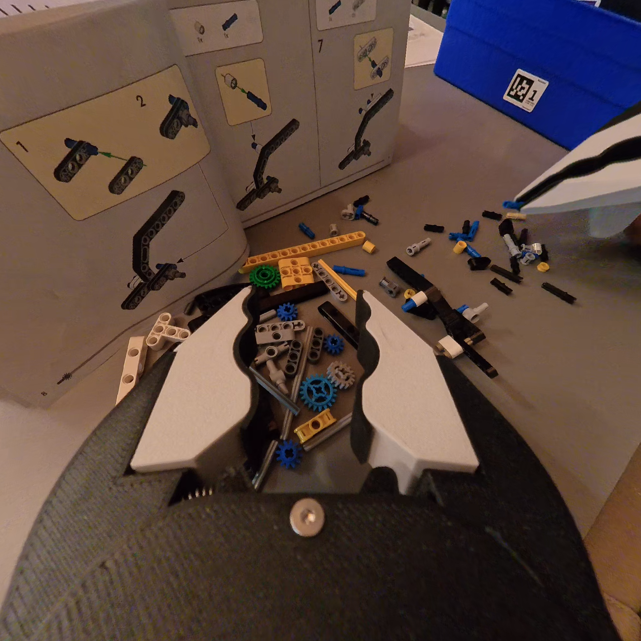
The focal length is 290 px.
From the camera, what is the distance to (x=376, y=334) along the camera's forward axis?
0.337 ft

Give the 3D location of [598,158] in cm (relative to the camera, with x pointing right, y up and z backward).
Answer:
(18.5, 10.8, -19.8)

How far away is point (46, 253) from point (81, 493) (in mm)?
125

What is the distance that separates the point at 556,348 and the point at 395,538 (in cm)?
22.2

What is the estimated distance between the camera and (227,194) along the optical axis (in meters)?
0.177

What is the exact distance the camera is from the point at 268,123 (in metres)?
0.195

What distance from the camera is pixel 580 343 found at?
0.212 meters

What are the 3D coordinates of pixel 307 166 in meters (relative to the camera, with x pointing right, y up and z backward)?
(-0.011, 0.125, -0.235)

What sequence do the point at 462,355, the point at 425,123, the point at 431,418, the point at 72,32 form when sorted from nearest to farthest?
the point at 431,418 < the point at 72,32 < the point at 462,355 < the point at 425,123

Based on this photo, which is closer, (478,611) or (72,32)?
(478,611)

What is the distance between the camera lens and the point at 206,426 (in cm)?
6.9

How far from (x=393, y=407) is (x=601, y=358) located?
221 millimetres

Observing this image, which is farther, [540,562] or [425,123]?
[425,123]

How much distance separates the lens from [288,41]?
0.176m

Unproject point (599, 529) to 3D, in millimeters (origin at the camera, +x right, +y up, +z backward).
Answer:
(160, -120, -170)

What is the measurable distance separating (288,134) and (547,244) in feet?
0.786

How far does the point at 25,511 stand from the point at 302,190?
10.22 inches

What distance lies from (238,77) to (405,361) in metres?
0.191

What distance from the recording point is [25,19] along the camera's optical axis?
94mm

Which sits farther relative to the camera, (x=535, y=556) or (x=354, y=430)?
(x=354, y=430)

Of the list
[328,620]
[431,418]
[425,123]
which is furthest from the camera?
[425,123]

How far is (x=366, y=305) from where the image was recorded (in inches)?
4.83

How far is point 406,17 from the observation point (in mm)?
218
